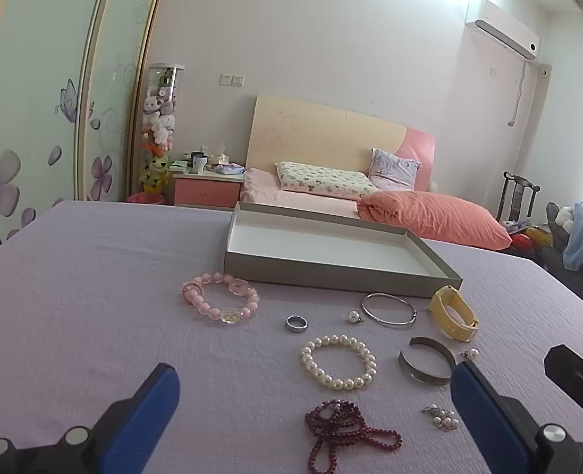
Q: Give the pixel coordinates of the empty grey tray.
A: (335, 248)
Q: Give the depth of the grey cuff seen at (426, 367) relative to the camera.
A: 28.3 cm
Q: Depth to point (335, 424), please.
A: 20.4 cm
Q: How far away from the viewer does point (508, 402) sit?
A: 6.8 cm
